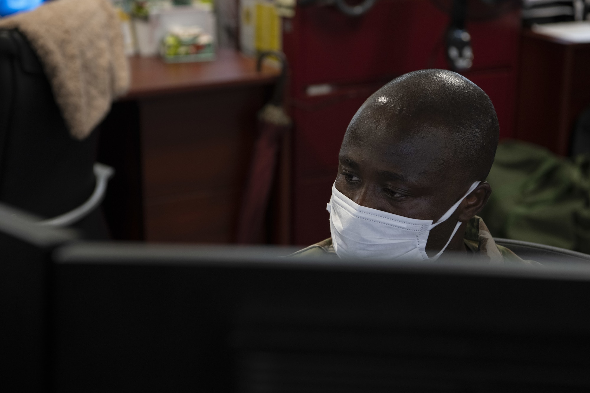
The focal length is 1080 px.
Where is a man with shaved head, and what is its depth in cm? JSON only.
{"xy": [415, 172], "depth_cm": 126.0}
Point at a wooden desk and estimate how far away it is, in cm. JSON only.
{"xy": [181, 147], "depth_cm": 256.2}
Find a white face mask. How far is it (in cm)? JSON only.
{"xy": [381, 231], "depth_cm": 131.4}
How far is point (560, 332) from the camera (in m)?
0.74
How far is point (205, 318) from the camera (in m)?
0.75
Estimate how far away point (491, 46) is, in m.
2.81
